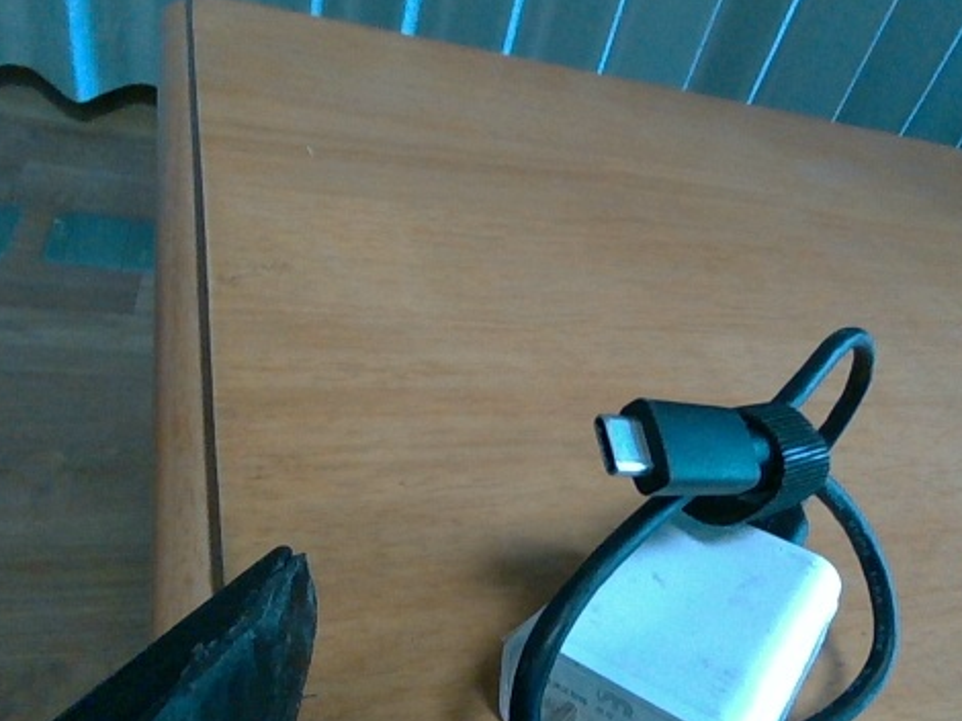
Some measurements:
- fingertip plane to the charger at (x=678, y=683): 0.5 cm.
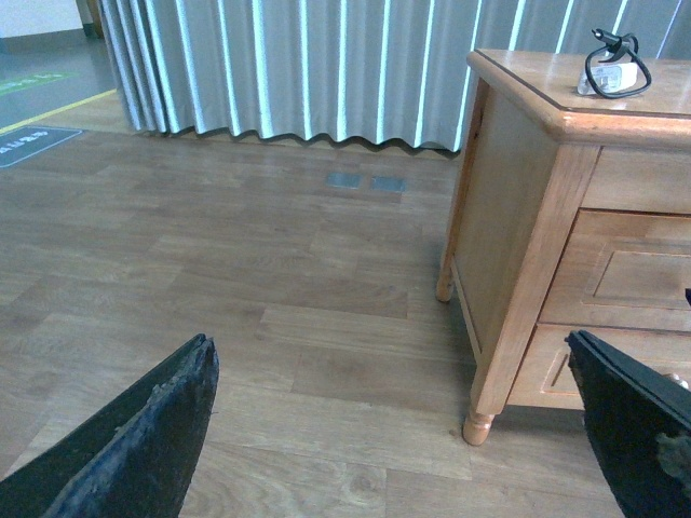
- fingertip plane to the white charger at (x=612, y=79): 36.0 cm.
